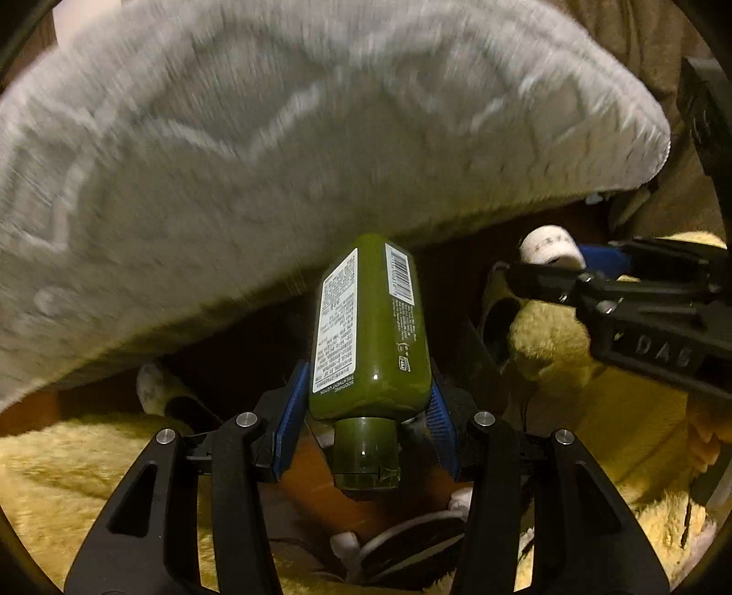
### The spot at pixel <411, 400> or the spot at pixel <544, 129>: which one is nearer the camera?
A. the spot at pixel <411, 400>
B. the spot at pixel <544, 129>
A

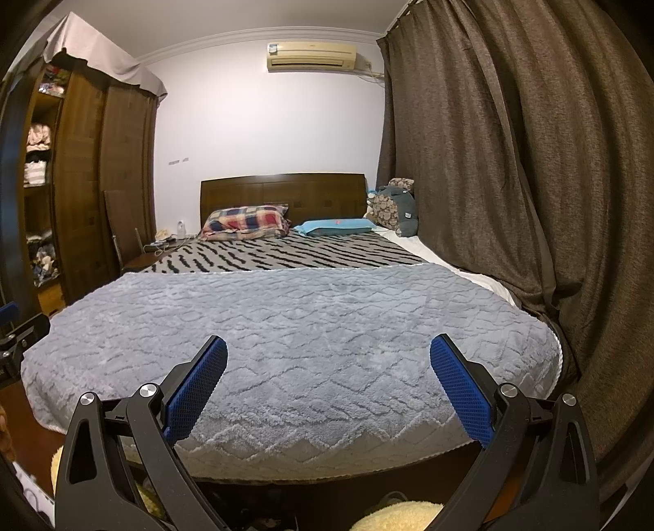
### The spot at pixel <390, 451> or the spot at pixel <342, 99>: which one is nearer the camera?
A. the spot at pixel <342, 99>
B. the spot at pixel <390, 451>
B

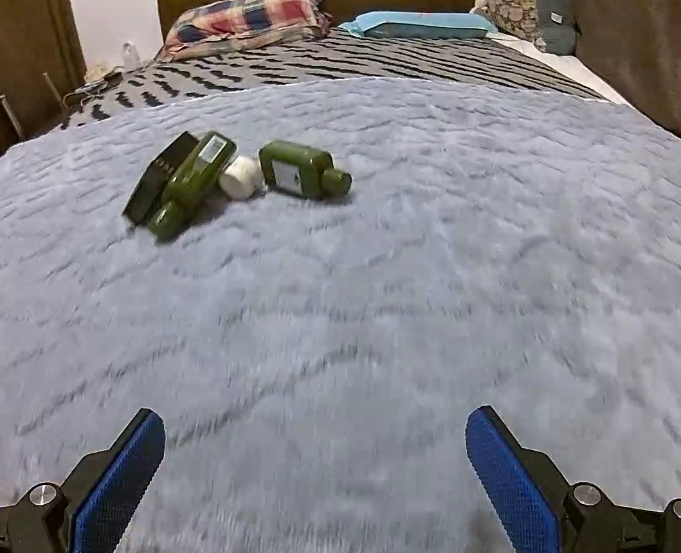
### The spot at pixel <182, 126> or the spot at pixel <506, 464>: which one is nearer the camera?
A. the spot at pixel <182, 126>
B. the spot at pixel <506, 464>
B

